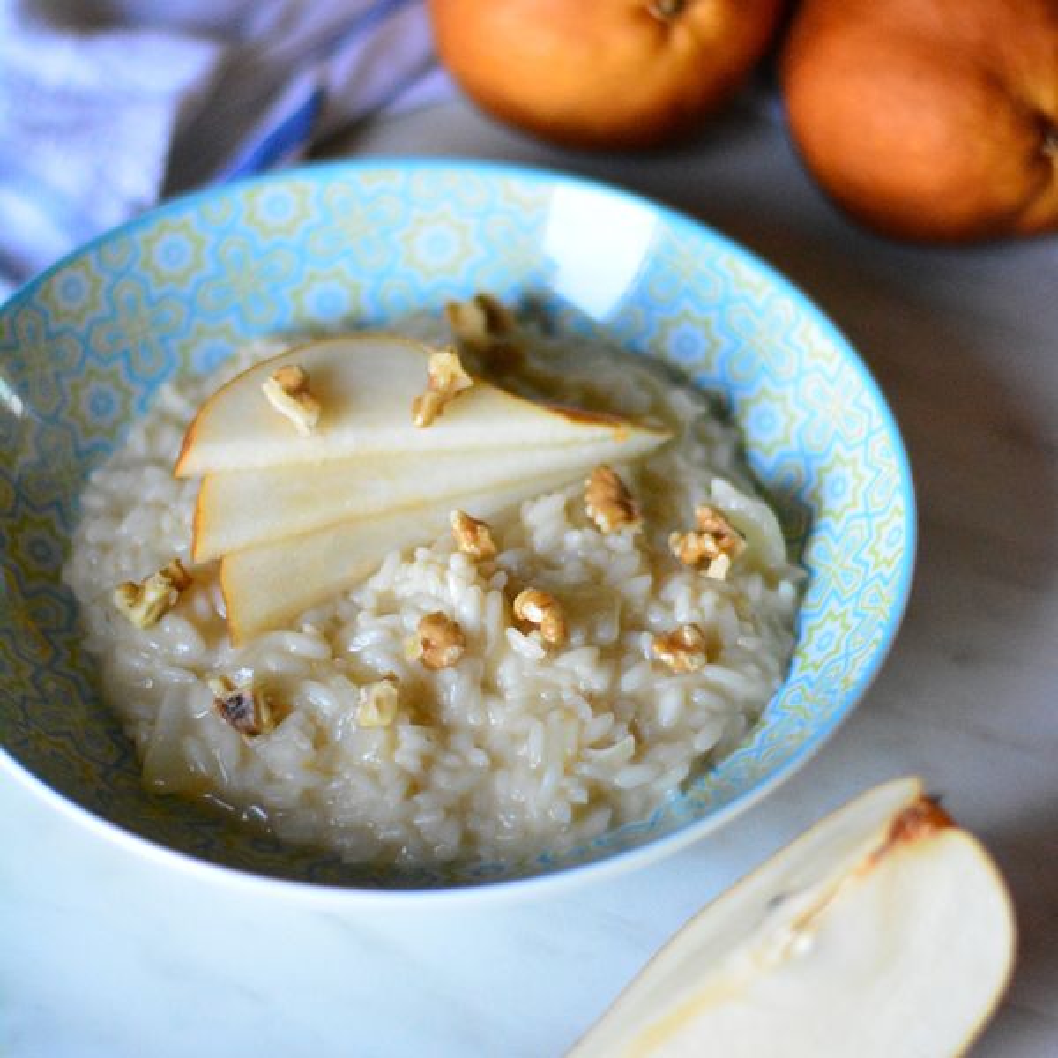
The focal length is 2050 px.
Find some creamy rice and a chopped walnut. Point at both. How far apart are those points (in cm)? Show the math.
Creamy rice: at (499, 697), depth ≈ 36.5 cm
Chopped walnut: at (152, 595), depth ≈ 37.3 cm
Gap in the image plane ≈ 6.6 cm
Depth gap = 37.3 − 36.5 = 0.8 cm
Total distance = √(gap in the image plane² + depth gap²) = √(6.6² + 0.8²) = 6.6 cm
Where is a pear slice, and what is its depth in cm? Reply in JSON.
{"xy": [374, 411], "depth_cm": 38.5}
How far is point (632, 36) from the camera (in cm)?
43.7
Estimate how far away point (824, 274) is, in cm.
46.5
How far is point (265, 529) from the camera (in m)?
0.375
